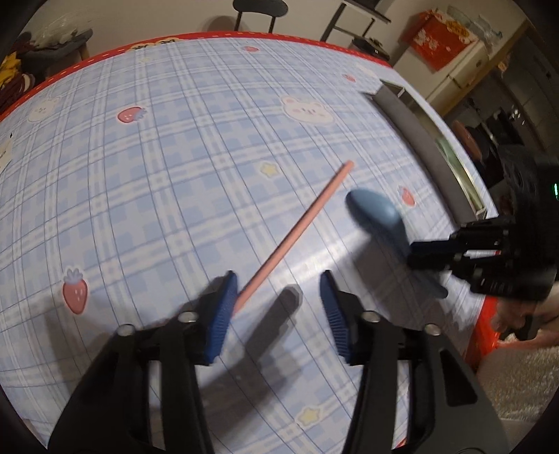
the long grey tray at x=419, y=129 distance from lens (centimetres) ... 25.3
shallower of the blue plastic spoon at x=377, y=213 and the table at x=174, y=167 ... table
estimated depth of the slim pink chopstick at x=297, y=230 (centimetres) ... 15.4
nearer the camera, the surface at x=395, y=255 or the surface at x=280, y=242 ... surface at x=280, y=242
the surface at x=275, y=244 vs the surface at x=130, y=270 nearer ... surface at x=130, y=270
